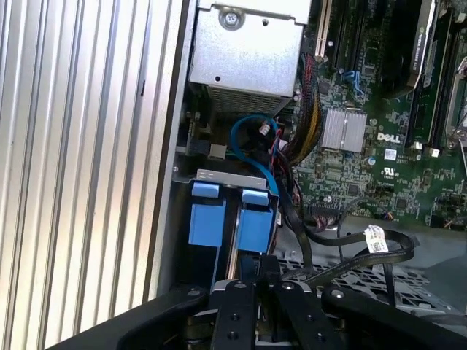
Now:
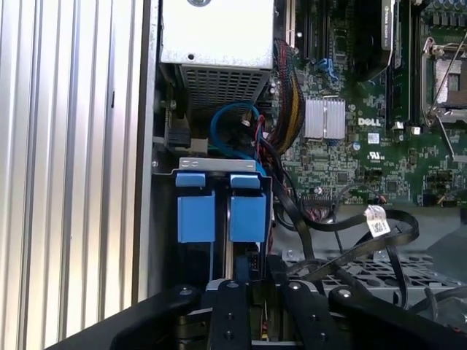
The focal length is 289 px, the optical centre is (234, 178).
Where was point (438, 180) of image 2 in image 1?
[449, 203]
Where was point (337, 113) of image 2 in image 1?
[357, 126]
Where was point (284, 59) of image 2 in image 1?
[309, 74]
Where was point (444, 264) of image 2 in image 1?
[439, 286]
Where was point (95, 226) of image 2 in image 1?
[116, 206]
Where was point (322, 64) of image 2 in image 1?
[349, 76]
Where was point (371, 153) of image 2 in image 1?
[385, 169]
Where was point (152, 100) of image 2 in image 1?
[179, 115]
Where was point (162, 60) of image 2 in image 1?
[191, 79]
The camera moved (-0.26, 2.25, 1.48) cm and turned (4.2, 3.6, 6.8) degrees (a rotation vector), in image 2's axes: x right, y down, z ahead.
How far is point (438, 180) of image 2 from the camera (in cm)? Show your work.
Same point in image 1: (449, 203)
Lens distortion: small
Corrected for the turn = (449, 203) rotated by (-4.2, -3.6, -6.8) degrees = (426, 199)
Shift in y = 199 - 180 = 19 px
Pixels from centre = 199 - 178 = 21 px
Depth = (focal length · move down - pixels from centre · move ahead) / shift = (289 · 2.25 - 21 · 1.48) / 19 = (650.25 - 31.08) / 19 = 619.17 / 19 = 32.6 cm
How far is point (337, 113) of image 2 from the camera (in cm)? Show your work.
Same point in image 1: (357, 126)
Lens distortion: small
Corrected for the turn = (357, 126) rotated by (-4.2, -3.6, -6.8) degrees = (329, 136)
Shift in y = 136 - 113 = 23 px
Pixels from centre = 136 - 178 = -42 px
Depth = (focal length · move down - pixels from centre · move ahead) / shift = (289 · 2.25 - (-42) · 1.48) / 23 = (650.25 - (-62.16)) / 23 = 712.41 / 23 = 31.0 cm
